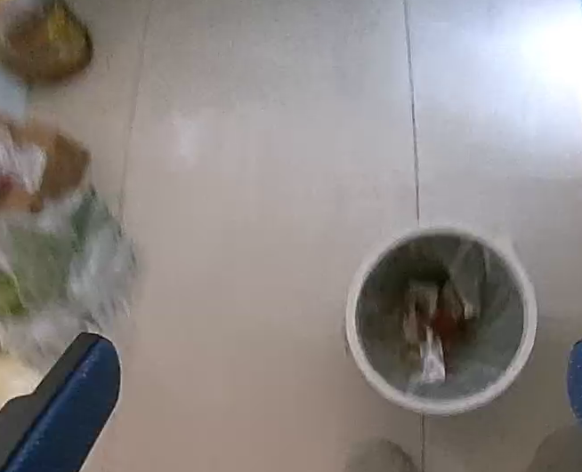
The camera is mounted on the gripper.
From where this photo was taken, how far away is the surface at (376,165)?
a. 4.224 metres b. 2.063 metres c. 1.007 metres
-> c.
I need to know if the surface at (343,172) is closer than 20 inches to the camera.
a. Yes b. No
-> b.
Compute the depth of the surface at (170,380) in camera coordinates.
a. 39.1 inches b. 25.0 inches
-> a.
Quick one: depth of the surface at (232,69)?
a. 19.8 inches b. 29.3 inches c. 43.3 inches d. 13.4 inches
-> c.
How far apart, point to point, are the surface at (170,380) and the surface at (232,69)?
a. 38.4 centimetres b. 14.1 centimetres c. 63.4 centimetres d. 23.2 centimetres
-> c.
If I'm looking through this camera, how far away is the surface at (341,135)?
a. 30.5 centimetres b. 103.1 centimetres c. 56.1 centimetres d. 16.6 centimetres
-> b.
